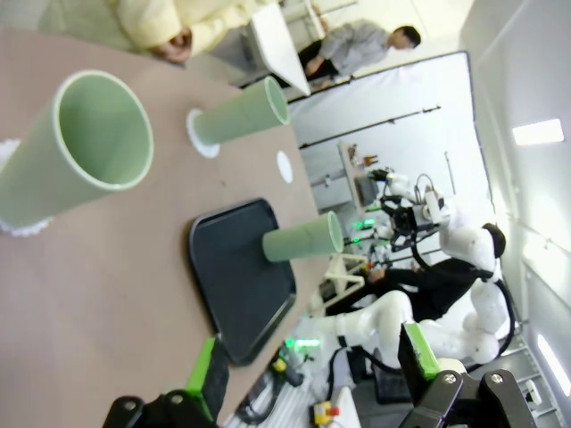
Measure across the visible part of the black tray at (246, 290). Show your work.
Physical size ≈ 26.1 cm
Edge pixels: (224, 211), (265, 342)
Size in pixels = √((265 − 224)² + (342 − 211)²) = 137 px
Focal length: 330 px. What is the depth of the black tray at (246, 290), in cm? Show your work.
Depth = focal length × physical size / size in pixels = 330 × 26.1 / 137 = 62.9 cm
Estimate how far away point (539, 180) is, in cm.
253.9
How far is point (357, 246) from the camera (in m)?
2.37
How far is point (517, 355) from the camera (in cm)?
306.2
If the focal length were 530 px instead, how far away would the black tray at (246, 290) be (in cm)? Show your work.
Depth = focal length × physical size / size in pixels = 530 × 26.1 / 137 = 101.0 cm
